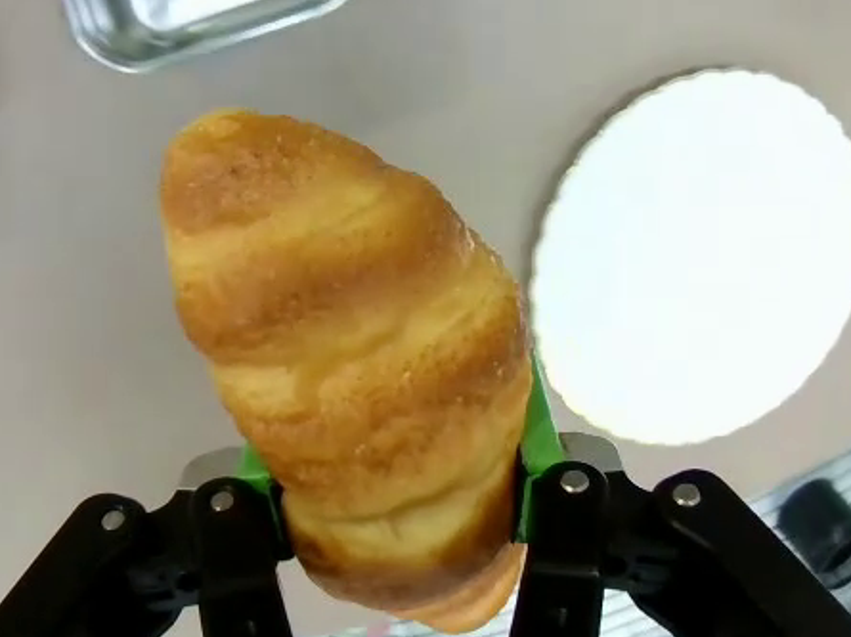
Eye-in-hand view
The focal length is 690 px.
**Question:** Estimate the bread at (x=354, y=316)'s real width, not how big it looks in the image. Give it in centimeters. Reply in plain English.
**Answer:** To grasp the bread at (x=354, y=316), the gripper must open about 5.1 cm.

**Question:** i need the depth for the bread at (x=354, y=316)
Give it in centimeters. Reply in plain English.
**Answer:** Seen from the camera, the bread at (x=354, y=316) lies at a depth of 10.1 cm.

